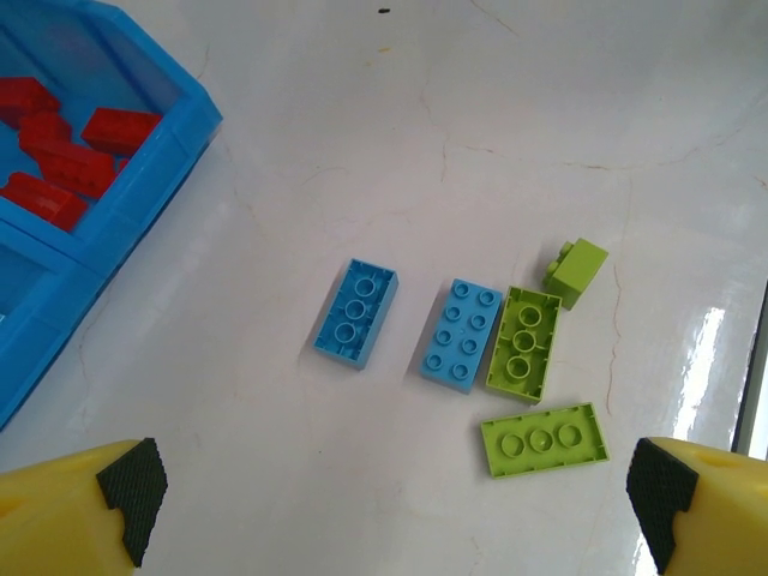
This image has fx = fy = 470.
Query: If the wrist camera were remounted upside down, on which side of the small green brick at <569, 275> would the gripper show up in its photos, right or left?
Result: right
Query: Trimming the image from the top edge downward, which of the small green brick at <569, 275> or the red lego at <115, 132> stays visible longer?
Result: the small green brick
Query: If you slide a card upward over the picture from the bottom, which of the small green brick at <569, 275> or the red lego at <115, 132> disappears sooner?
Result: the small green brick
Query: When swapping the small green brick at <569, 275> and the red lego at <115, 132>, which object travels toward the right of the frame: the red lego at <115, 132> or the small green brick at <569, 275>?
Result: the red lego
